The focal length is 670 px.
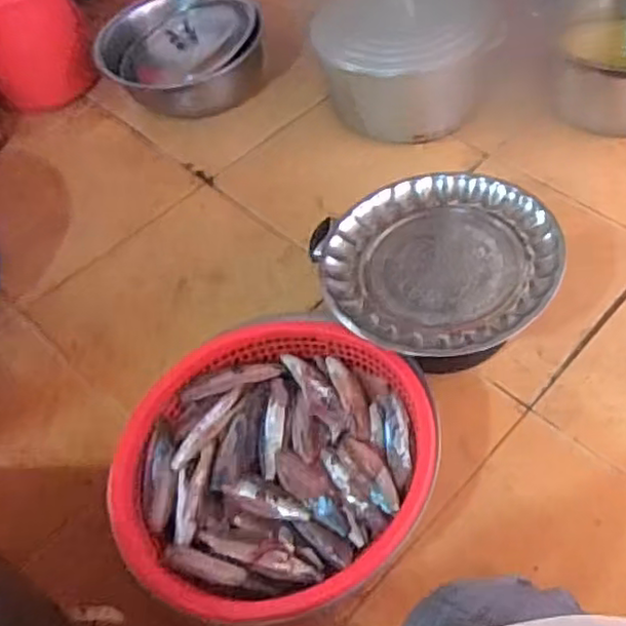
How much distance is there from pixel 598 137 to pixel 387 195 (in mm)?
548

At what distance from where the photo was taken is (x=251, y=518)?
911 millimetres

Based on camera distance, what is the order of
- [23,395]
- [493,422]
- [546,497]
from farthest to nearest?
1. [23,395]
2. [493,422]
3. [546,497]

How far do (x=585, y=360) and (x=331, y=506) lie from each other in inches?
17.36

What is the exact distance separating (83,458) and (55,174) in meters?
0.677

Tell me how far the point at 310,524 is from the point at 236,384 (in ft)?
0.768

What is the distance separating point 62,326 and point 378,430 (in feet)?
2.145

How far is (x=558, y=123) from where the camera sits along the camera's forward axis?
1290 millimetres

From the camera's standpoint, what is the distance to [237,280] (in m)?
1.255

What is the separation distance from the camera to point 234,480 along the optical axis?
0.915m

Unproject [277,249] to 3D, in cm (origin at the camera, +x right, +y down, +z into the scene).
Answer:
(-5.0, -11.3, 126.4)

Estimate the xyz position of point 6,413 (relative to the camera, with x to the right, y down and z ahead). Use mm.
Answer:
(-455, 157, 1184)

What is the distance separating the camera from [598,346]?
0.989 metres

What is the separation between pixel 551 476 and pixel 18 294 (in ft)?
3.277

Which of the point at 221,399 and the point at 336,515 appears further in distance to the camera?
the point at 221,399

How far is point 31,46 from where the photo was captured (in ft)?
5.000

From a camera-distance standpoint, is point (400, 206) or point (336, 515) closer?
point (336, 515)

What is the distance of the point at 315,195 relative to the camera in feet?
4.324

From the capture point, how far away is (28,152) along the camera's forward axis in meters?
1.561

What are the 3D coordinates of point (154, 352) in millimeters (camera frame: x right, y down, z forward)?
(-245, 66, 1201)

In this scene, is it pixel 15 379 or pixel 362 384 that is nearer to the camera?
pixel 362 384

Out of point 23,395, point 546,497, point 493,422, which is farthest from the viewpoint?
point 23,395

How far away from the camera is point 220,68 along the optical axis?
1.514m
